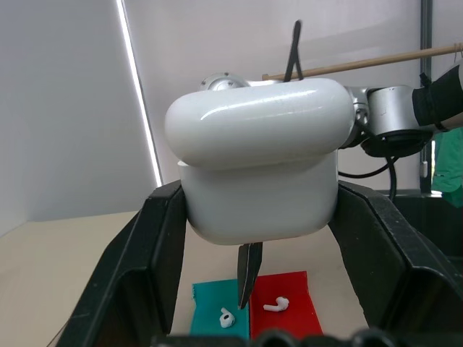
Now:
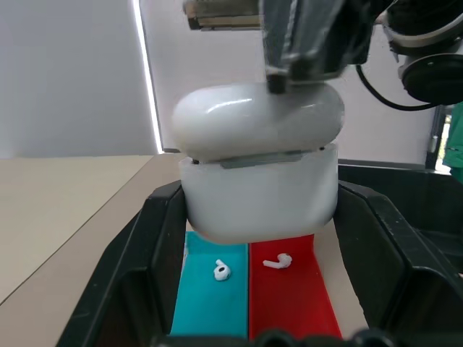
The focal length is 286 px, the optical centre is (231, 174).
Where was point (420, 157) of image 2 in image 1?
[414, 183]
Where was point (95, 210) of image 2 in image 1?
hidden
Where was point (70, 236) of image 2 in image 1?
hidden
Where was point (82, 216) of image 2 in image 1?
hidden
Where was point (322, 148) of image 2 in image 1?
on the gripper
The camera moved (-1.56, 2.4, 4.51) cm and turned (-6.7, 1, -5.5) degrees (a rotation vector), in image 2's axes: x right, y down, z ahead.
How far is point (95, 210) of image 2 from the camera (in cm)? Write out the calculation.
Same point in image 1: hidden, so can't triangulate
Depth by eye ≈ 46.1 cm
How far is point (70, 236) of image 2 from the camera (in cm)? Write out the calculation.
Same point in image 1: hidden, so can't triangulate
Depth by eye ≈ 39.0 cm
